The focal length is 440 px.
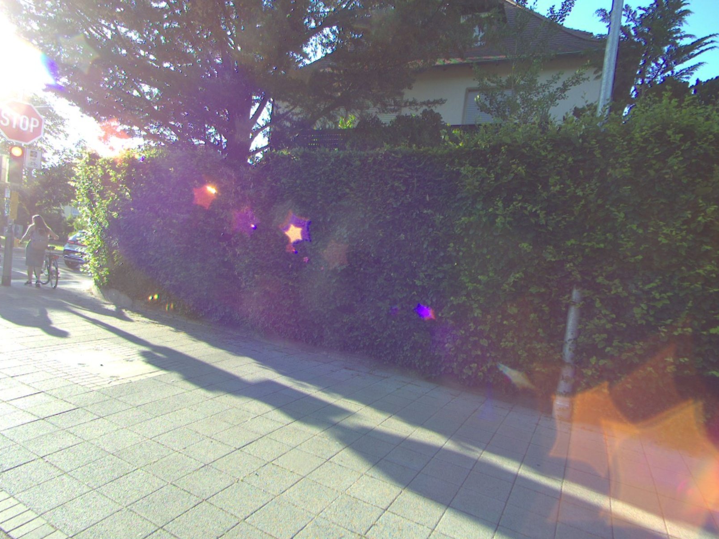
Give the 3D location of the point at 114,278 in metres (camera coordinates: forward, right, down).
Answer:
(8.67, -4.91, 0.17)

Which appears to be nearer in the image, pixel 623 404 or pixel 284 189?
pixel 623 404

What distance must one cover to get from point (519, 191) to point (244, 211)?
3961 millimetres

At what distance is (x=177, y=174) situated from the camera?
7.41 meters

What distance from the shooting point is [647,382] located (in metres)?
4.56

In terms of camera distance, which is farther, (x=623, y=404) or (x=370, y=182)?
(x=370, y=182)

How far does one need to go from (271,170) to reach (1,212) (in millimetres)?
60392

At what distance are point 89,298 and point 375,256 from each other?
691 centimetres

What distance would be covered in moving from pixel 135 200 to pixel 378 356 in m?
5.10

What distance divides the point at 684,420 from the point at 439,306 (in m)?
2.63

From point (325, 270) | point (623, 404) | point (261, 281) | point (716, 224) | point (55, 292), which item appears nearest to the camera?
point (716, 224)

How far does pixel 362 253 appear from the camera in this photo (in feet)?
19.4

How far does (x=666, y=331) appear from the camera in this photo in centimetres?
437

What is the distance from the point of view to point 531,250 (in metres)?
4.96

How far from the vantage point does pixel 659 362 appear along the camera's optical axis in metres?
4.49

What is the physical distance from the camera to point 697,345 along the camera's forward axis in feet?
14.4

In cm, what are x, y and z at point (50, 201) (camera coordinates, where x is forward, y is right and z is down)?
(3062, -2198, -467)

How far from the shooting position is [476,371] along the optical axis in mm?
5313

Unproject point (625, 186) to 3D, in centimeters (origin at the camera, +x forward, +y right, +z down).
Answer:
(460, 266, -80)

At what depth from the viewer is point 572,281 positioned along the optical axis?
4788mm

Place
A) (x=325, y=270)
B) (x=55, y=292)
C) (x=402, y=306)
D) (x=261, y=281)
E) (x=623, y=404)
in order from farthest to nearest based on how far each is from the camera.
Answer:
1. (x=55, y=292)
2. (x=261, y=281)
3. (x=325, y=270)
4. (x=402, y=306)
5. (x=623, y=404)

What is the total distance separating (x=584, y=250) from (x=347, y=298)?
2.95 metres

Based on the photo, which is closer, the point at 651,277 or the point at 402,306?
the point at 651,277
